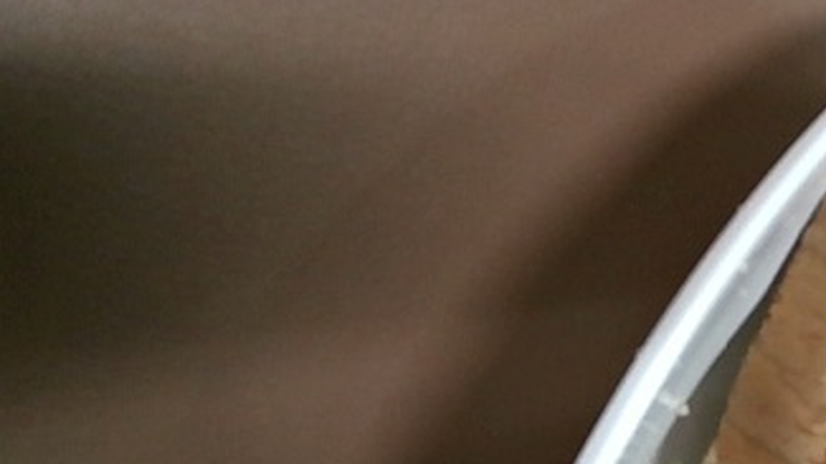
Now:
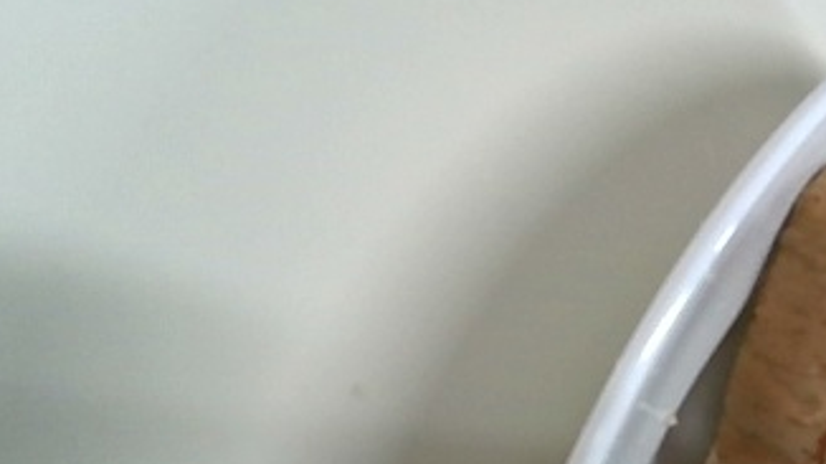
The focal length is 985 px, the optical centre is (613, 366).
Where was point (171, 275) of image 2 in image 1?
out of view
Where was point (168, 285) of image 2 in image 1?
out of view
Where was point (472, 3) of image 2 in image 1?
out of view
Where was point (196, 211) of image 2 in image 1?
out of view
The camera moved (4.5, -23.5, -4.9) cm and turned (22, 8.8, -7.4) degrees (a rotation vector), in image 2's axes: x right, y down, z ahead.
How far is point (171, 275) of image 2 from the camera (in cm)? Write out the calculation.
Same point in image 1: out of view, so can't triangulate
Estimated depth ≈ 11.0 cm
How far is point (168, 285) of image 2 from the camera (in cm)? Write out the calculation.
Same point in image 1: out of view, so can't triangulate
Estimated depth ≈ 11.0 cm
